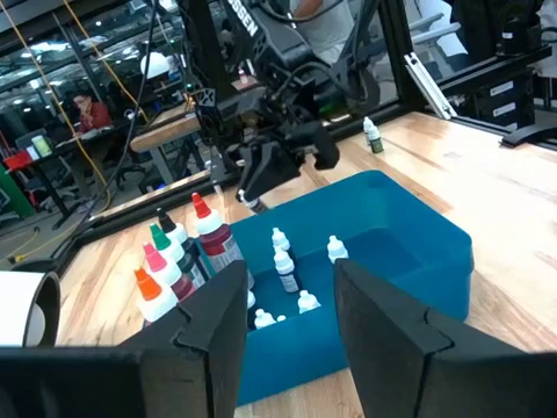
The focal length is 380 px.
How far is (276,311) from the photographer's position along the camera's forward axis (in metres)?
0.370

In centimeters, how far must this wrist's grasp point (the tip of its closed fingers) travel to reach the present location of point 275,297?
28.9

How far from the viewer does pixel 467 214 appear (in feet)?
1.320

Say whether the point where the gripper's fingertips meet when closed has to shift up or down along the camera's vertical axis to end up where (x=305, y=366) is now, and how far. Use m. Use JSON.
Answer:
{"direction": "down", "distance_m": 0.097}

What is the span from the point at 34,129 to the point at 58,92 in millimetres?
418

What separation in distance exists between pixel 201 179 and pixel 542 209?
60.4cm

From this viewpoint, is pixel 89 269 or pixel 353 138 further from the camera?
pixel 353 138

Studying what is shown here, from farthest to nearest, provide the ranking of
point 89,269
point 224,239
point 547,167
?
1. point 89,269
2. point 547,167
3. point 224,239

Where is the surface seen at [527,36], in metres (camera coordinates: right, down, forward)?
(0.446, -0.310, 0.695)

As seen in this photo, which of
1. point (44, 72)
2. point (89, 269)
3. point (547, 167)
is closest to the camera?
point (547, 167)

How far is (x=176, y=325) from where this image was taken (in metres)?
0.066

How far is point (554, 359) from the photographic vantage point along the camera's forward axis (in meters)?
0.037

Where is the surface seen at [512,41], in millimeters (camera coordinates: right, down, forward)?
(436, -313, 720)

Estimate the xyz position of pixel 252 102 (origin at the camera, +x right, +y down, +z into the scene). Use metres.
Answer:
(-0.035, -0.139, 0.492)

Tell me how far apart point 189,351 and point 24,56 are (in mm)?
4043

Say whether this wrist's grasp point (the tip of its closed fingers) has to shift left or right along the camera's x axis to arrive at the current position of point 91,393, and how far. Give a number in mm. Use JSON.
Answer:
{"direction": "left", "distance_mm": 22}

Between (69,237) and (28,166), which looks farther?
(28,166)

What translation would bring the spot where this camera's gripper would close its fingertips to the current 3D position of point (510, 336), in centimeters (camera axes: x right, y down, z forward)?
(15.7, 6.9, 15.8)

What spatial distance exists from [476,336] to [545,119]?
2.458 metres

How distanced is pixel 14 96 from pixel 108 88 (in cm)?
82.9

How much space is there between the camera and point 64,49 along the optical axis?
319.9 centimetres

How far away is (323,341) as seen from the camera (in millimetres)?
269

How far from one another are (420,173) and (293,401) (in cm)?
36.0

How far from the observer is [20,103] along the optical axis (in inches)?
128.46

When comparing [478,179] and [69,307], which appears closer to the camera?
[478,179]

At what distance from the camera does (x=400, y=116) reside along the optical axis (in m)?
0.764

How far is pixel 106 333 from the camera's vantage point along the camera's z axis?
430 millimetres
